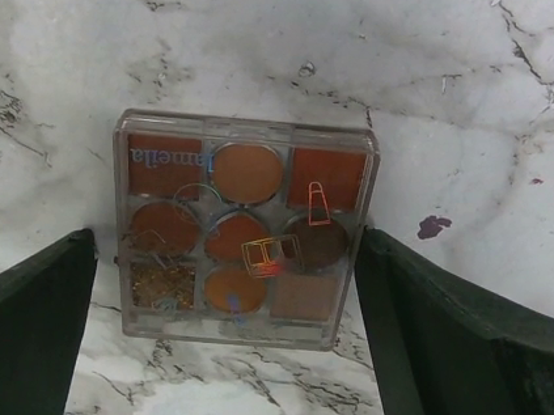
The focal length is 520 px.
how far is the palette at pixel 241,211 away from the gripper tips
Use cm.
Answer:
roughly 1.5 centimeters
